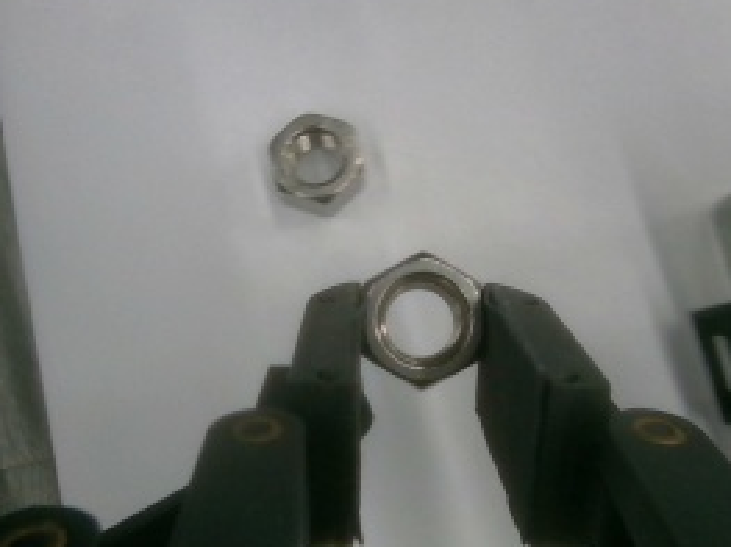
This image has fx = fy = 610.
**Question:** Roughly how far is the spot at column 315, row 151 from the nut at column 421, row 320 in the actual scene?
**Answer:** It's about 5 centimetres.

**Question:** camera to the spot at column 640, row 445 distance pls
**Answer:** The depth is 7 centimetres.

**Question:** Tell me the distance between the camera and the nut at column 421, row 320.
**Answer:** 14 centimetres, roughly.

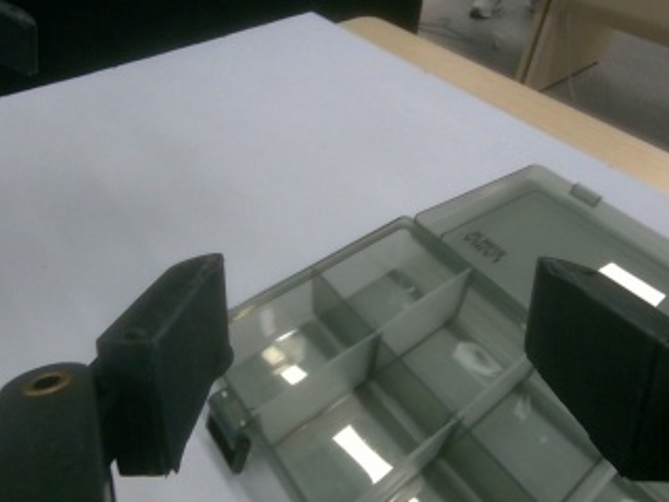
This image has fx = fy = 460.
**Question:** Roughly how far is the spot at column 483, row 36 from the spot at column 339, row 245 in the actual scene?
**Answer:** It's about 225 centimetres.

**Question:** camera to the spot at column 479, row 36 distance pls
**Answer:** The depth is 217 centimetres.

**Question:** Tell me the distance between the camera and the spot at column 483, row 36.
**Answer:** 216 centimetres, roughly.

